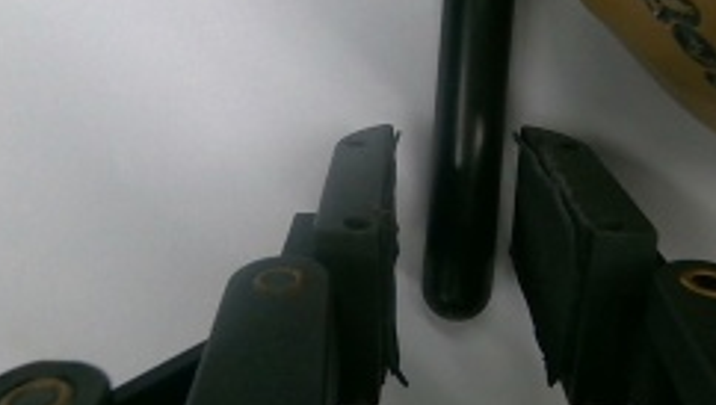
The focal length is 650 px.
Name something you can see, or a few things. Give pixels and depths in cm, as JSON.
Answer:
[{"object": "brush handle", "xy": [471, 69], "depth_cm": 8.6}]

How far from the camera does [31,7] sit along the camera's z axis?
4.72 inches

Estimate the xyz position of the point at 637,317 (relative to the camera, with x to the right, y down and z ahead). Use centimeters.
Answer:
(3.2, 1.3, 7.3)

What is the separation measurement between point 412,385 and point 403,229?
1.16 inches

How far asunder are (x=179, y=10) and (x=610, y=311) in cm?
8.9

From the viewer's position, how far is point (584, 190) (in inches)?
3.03

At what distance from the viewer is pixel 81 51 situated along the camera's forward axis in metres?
0.120

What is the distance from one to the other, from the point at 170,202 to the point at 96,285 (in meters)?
0.021

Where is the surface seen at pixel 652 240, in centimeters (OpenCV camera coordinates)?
(3.2, 0.4, 6.9)

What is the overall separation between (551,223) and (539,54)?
0.043m

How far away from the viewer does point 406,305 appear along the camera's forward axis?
4.60 inches

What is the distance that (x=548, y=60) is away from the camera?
0.110 metres

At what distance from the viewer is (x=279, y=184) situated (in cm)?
11.8

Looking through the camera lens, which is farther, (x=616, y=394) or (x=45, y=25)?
(x=45, y=25)

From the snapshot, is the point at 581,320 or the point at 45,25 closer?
the point at 581,320

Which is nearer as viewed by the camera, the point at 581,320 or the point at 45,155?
the point at 581,320

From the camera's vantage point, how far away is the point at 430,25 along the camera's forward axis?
0.112 m

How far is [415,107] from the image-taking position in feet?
0.373
